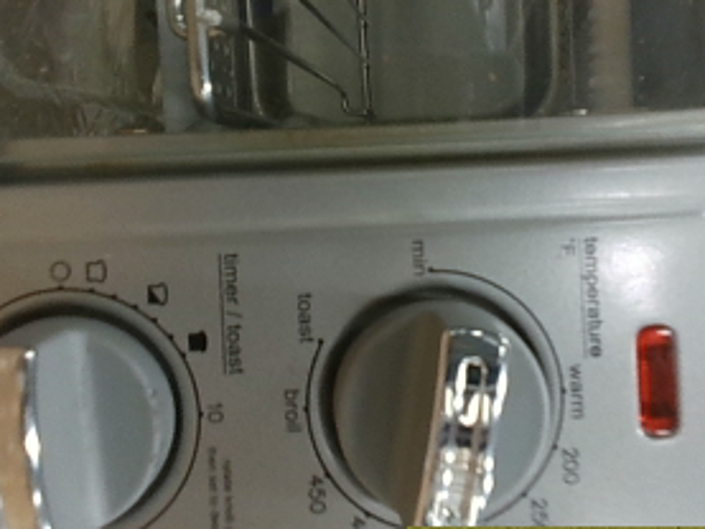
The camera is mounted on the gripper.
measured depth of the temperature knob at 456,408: 10.9 centimetres
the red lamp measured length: 2.0 centimetres
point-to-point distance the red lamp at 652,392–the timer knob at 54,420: 9.7 centimetres
